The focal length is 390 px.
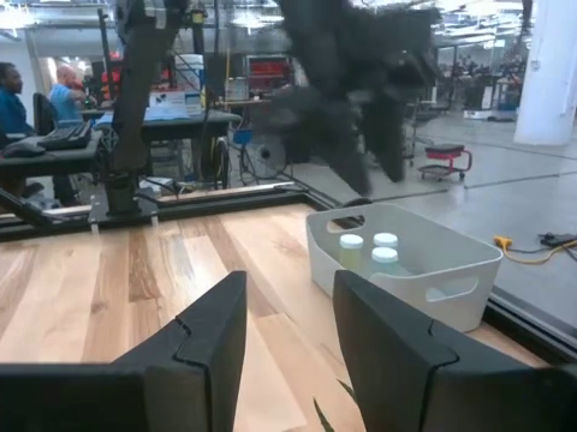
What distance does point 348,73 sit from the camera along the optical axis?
317 millimetres

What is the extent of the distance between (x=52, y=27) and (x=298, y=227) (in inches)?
163.65

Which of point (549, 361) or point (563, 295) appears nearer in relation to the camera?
point (549, 361)

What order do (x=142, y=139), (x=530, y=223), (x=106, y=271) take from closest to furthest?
(x=106, y=271), (x=142, y=139), (x=530, y=223)

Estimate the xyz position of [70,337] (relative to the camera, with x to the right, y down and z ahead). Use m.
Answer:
(-0.231, 0.129, 0.390)

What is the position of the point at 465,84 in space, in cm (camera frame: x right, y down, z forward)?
(201.8, -151.0, 464.7)

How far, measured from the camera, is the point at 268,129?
295 millimetres

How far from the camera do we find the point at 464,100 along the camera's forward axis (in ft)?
15.38

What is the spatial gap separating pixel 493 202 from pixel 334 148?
354.6 cm

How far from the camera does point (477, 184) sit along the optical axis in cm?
383.2

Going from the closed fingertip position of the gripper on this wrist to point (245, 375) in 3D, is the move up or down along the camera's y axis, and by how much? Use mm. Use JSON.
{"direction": "down", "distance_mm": 125}

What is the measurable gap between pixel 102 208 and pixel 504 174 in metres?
4.09

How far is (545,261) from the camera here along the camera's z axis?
8.363 feet

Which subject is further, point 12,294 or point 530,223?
point 530,223

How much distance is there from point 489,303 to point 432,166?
4024mm

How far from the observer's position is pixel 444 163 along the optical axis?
4.27m

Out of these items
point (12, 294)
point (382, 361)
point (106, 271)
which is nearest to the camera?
point (382, 361)

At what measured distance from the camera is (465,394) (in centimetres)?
5.3

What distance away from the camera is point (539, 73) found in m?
4.17

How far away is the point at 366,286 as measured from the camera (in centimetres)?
9.6

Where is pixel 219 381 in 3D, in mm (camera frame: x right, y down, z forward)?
(-12, 28, 66)

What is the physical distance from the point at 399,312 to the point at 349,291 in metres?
0.02

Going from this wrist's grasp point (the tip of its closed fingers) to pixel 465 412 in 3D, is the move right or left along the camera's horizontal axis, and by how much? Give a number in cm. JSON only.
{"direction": "right", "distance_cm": 2.2}

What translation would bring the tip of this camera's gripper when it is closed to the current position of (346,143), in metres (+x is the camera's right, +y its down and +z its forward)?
(0.044, -0.076, 0.198)

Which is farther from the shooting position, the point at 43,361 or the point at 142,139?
the point at 142,139

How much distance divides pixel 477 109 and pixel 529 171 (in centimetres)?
104.3

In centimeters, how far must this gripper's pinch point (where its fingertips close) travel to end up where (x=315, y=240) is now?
41.1
